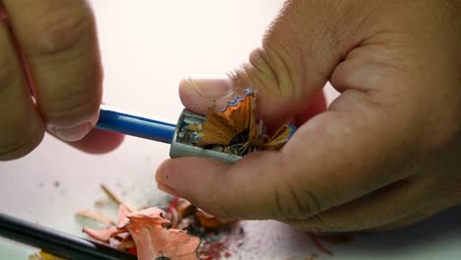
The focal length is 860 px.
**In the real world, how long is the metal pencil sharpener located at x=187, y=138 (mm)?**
23

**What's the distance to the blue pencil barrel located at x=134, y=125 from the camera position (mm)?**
323

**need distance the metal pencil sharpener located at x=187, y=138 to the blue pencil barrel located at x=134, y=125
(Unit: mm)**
28

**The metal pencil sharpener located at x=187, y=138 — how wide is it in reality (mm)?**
17

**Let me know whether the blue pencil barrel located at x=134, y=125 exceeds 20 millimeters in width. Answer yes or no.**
No

